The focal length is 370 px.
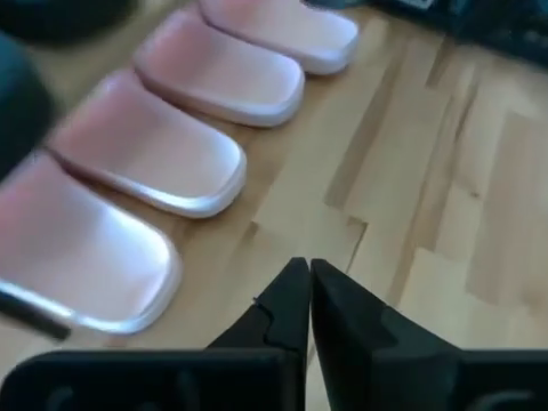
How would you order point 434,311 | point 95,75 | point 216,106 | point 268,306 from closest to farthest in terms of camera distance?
point 268,306 < point 95,75 < point 434,311 < point 216,106

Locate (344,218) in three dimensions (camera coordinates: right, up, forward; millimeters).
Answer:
(58, -11, 307)

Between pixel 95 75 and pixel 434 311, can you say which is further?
pixel 434 311

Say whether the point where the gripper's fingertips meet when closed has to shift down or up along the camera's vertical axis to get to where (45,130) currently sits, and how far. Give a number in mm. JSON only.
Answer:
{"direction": "up", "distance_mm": 47}

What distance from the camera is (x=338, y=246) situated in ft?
0.969

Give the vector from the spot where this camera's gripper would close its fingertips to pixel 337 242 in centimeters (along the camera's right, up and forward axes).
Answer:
(4.0, -1.0, 18.8)

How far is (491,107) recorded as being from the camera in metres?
0.375

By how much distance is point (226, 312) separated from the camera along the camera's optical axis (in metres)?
0.266

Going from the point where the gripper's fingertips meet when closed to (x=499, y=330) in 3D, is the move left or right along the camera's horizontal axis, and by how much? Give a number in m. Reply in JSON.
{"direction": "right", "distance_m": 0.157}

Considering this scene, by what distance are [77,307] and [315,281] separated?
208mm

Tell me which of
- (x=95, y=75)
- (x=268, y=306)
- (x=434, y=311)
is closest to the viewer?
(x=268, y=306)

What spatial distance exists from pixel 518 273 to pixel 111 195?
33.2 cm

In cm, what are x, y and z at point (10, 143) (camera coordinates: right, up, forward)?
(-8.6, 2.0, 12.0)

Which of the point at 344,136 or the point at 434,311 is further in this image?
the point at 344,136

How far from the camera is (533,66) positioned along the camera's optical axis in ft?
1.340

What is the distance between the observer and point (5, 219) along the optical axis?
10.26 inches

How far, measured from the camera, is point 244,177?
0.300m

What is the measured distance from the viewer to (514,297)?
284mm

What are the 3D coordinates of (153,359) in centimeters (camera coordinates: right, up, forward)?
(-1.1, -1.5, 3.5)

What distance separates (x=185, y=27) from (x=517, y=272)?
369mm

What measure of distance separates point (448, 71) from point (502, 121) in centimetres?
7.9

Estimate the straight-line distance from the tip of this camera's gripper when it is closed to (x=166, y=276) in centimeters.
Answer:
16.7

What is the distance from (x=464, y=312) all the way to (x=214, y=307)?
18.7cm

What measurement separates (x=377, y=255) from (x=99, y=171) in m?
0.226

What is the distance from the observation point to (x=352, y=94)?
373 millimetres

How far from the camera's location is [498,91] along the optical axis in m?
0.386
